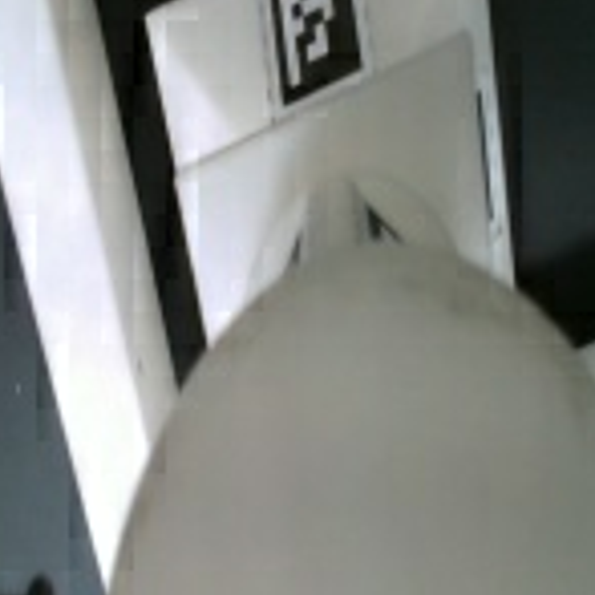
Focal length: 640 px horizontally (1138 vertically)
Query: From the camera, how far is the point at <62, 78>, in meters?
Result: 0.16 m
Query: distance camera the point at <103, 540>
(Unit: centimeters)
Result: 18 cm
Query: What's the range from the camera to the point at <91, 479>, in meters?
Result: 0.18 m
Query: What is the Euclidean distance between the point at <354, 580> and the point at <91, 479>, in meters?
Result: 0.13 m
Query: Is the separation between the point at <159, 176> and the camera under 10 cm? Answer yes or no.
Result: No
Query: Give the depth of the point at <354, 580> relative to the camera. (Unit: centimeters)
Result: 6 cm
